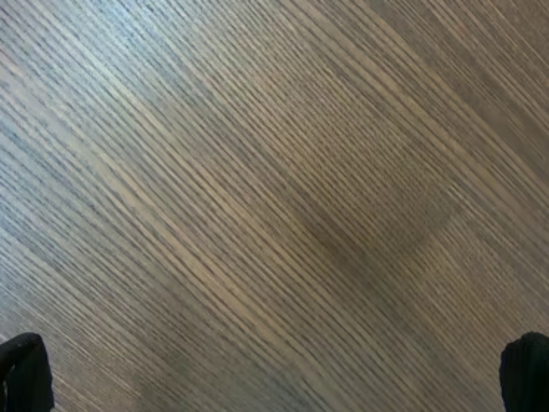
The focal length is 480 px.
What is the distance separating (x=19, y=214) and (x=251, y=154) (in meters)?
0.090

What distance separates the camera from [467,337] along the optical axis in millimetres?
205

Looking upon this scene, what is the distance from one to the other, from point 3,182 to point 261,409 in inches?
5.32

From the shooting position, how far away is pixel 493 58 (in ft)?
0.620

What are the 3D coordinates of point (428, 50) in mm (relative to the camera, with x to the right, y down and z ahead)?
(61, -61, 186)

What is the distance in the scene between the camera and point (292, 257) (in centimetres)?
19.3

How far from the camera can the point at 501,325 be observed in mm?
205

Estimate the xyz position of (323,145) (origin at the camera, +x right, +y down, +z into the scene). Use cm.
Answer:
(2.0, -2.4, 18.8)

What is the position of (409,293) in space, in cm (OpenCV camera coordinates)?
(5.6, 3.6, 20.0)

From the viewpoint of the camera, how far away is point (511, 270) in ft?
0.664

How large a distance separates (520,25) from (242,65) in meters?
0.113

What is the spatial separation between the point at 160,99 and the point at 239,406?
0.418 ft

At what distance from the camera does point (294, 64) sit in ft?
0.599

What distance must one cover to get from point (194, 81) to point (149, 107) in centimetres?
1.9

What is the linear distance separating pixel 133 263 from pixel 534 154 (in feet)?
0.555

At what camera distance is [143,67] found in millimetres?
178

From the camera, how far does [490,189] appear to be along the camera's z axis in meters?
0.196

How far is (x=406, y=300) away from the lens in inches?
7.87

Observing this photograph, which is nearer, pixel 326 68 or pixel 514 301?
pixel 326 68

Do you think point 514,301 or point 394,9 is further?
point 514,301
